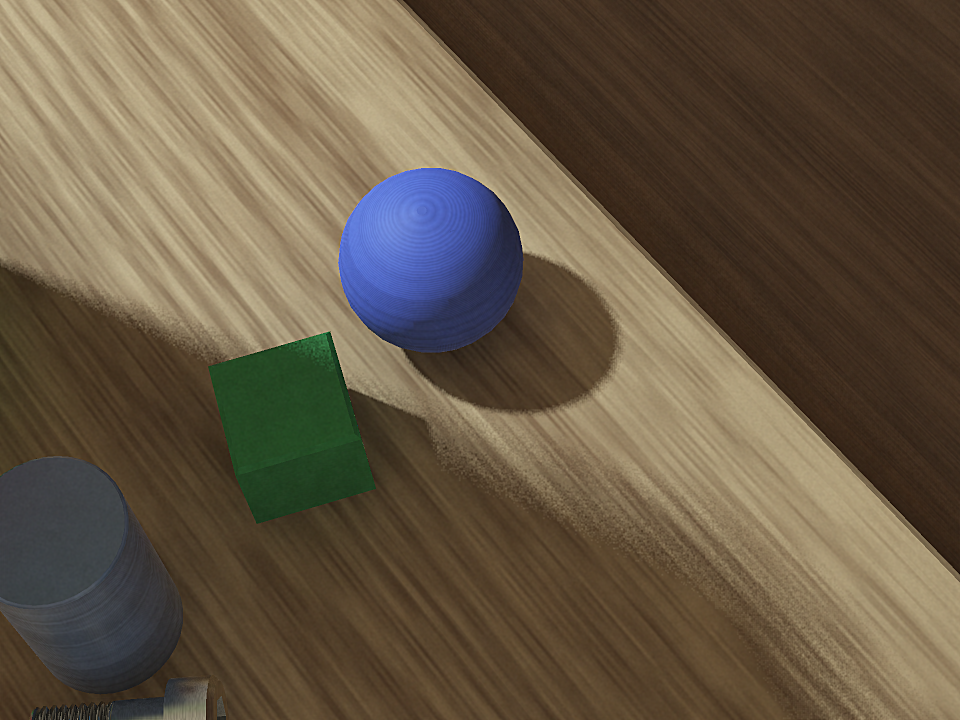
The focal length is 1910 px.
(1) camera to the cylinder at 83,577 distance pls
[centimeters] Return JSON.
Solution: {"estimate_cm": 35.2}
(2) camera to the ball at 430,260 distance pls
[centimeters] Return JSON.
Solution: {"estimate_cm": 39.3}
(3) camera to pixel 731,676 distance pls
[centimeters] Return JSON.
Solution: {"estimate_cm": 38.5}
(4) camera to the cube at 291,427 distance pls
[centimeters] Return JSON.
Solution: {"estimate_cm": 38.9}
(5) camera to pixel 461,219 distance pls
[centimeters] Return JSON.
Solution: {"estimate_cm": 39.6}
